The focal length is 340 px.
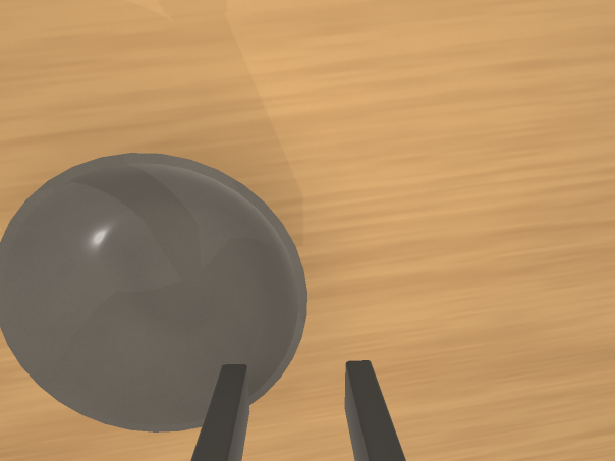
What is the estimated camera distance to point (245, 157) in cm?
13.0

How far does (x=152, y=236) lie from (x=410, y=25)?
0.12 meters

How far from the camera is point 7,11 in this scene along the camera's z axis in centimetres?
11.1

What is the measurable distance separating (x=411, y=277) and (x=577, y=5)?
0.12 m

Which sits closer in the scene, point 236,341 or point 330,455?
point 236,341

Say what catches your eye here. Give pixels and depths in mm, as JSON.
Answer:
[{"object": "bowl", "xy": [148, 289], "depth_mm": 135}]

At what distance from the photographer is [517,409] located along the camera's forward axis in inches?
6.77

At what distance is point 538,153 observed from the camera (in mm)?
140

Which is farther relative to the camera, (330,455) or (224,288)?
(330,455)

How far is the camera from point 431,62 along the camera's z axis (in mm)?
128

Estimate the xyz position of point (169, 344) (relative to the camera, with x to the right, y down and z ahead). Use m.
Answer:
(-0.056, 0.046, 0.139)

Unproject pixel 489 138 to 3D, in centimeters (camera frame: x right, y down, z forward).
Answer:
(7.3, -3.7, 13.7)

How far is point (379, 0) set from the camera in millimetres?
121

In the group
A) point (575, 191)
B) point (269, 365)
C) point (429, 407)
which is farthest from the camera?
point (429, 407)

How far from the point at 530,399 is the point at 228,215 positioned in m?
0.17

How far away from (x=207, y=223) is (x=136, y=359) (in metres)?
0.06

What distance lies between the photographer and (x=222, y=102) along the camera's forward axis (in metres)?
0.12

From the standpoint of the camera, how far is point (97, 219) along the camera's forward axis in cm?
12.0
